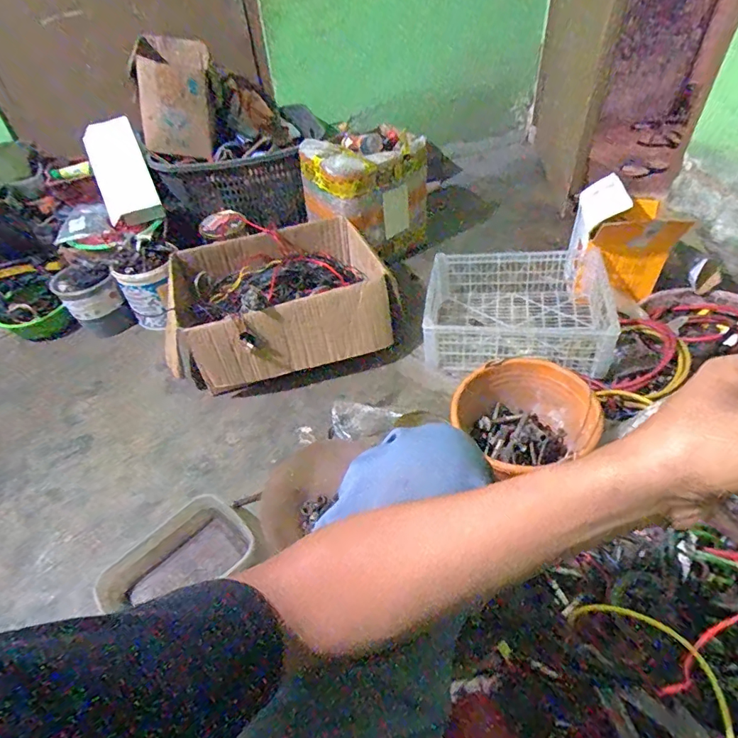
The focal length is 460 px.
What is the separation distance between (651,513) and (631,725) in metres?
0.543

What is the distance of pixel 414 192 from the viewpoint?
4.431 feet

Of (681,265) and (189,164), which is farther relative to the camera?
(189,164)

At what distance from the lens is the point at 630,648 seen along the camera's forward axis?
643 mm

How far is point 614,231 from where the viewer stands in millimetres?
1090

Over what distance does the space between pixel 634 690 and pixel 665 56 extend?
230.7 cm

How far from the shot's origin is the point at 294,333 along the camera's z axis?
3.429 feet

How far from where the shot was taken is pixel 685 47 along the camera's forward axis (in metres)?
1.855

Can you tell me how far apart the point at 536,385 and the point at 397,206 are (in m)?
0.696

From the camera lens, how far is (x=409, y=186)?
4.326 feet

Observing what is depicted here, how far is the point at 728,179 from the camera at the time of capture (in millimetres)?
1270

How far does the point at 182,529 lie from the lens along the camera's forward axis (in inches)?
34.04

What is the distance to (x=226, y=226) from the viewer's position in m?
1.343

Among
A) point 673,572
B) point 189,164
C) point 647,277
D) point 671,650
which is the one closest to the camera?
point 671,650

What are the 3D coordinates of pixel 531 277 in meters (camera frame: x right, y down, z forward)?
(0.429, -0.240, 1.206)

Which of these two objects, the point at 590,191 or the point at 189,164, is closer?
the point at 590,191

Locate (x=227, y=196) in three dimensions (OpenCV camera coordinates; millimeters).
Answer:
(-433, -529, 1404)

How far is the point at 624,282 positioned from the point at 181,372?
3.652 ft

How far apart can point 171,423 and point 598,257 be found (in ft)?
3.601

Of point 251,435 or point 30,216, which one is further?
point 30,216

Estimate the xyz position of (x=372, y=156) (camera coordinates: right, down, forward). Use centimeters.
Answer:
(1.1, -58.2, 125.5)

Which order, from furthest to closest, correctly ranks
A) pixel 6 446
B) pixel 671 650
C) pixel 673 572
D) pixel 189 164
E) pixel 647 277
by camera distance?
1. pixel 189 164
2. pixel 647 277
3. pixel 6 446
4. pixel 673 572
5. pixel 671 650

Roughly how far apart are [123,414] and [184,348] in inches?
8.82
